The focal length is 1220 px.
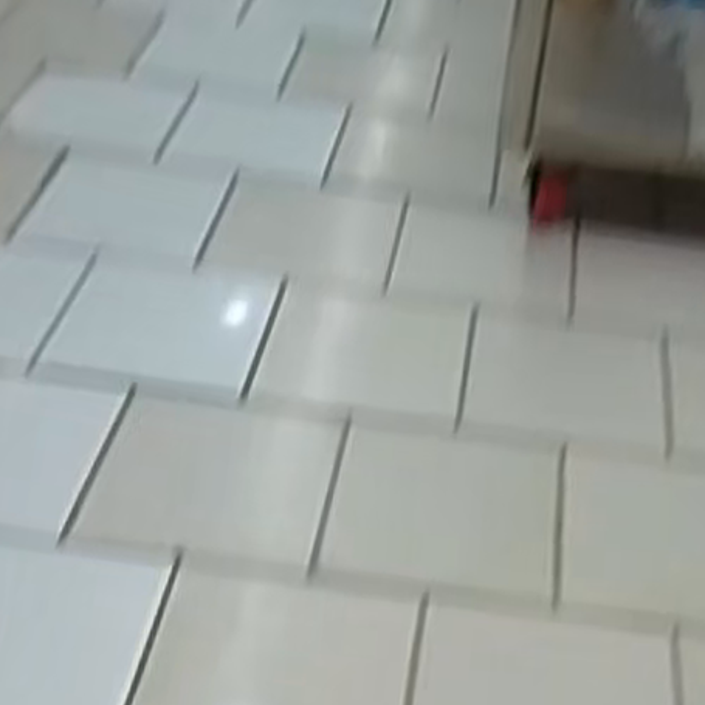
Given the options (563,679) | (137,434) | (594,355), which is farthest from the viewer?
(594,355)

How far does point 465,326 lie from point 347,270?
0.472 feet

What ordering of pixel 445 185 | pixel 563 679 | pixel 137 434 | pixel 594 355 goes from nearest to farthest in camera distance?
pixel 563 679
pixel 137 434
pixel 594 355
pixel 445 185

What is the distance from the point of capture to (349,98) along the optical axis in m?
1.546

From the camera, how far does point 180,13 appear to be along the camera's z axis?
167.9cm

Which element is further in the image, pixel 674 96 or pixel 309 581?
pixel 674 96

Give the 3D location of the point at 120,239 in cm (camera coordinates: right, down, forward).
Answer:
(-23.9, -11.6, 130.0)

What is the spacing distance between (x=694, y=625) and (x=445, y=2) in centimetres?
108.7

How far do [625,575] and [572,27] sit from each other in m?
0.741

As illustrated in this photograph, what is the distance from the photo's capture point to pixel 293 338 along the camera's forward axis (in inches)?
46.57

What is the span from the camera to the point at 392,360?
1169 mm

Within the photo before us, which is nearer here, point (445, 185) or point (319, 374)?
point (319, 374)

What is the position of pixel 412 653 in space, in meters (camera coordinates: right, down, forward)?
(0.046, 0.226, 0.908)

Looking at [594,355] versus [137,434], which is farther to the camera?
[594,355]

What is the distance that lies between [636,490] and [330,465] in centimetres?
26.8

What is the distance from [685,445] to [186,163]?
651 mm

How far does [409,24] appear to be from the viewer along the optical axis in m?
1.691

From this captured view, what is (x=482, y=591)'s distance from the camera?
0.958m

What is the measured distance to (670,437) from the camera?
1.105 m

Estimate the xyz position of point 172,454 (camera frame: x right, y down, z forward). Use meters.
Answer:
(-0.153, 0.088, 1.062)

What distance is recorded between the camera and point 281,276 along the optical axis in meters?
1.264

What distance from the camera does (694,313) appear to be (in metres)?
1.245

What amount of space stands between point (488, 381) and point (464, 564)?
0.766 feet
